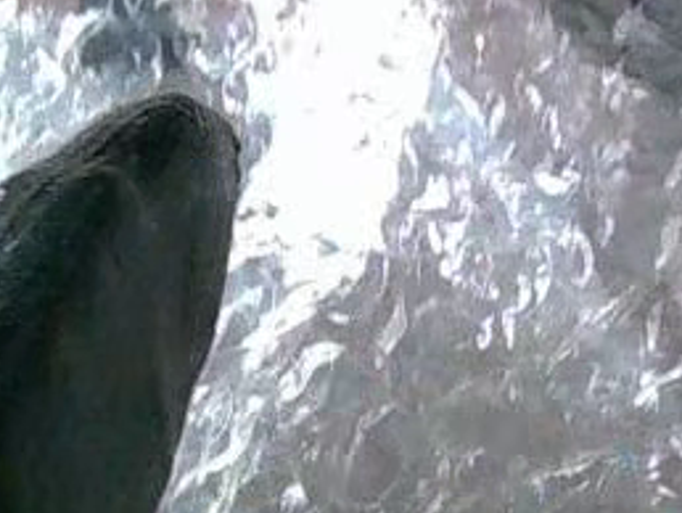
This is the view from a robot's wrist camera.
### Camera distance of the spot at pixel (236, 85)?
Looks like 14.8cm.

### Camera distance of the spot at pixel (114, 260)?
Looks like 7.7cm.

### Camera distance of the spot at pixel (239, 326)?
Looks like 12.2cm.

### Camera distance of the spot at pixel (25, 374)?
Looks like 6.7cm.

